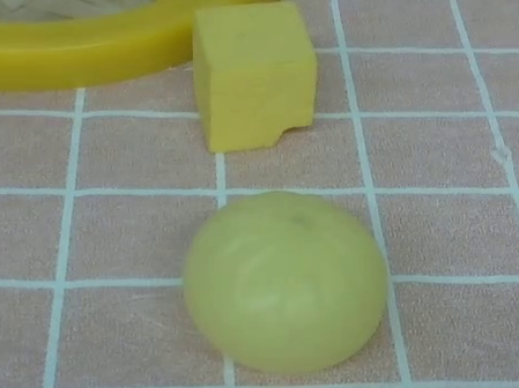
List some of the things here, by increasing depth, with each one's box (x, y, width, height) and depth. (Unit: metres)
- light green round object: [184, 192, 206, 183]; 0.259 m
- yellow block: [193, 1, 124, 151]; 0.326 m

